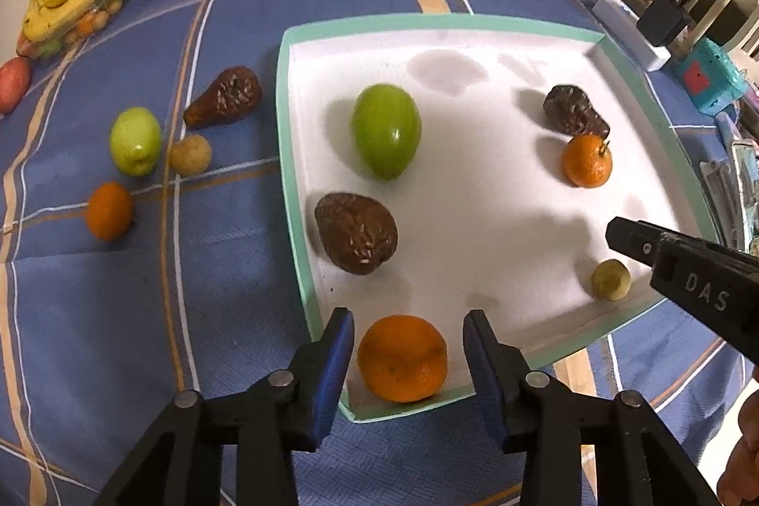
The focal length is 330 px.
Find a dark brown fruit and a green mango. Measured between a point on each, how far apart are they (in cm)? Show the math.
Dark brown fruit: pixel (356, 232), depth ≈ 13.7 cm
Green mango: pixel (386, 129), depth ≈ 15.4 cm
Difference in the image plane ≈ 5.1 cm
Depth difference = 15.4 - 13.7 = 1.7 cm
Straight-line distance = √(difference in the image plane² + depth difference²) = √(5.1² + 1.7²) = 5.4 cm
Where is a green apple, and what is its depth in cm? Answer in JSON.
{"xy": [134, 140], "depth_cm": 13.9}
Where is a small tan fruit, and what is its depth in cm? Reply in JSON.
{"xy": [189, 155], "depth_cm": 15.1}
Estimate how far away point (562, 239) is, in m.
0.181
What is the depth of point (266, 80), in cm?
19.4
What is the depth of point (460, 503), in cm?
12.4
